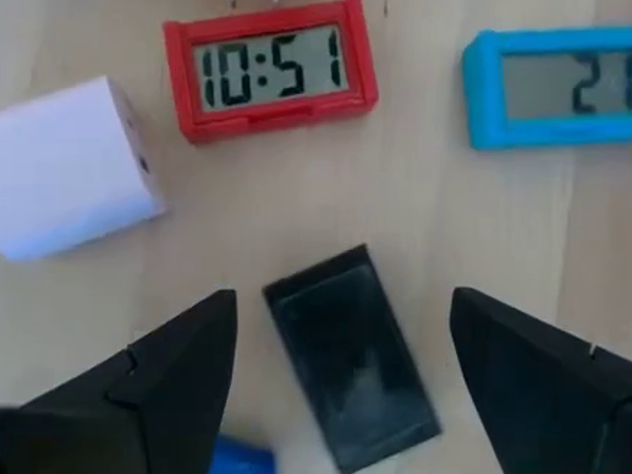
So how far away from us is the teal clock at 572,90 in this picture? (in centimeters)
15.2 cm
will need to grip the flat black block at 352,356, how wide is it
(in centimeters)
3.4 cm
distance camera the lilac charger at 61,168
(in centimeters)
13.0 cm
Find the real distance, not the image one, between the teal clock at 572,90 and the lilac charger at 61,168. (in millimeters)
159 mm
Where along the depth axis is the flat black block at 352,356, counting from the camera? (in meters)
0.141 m
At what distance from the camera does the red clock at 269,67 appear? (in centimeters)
14.8 cm
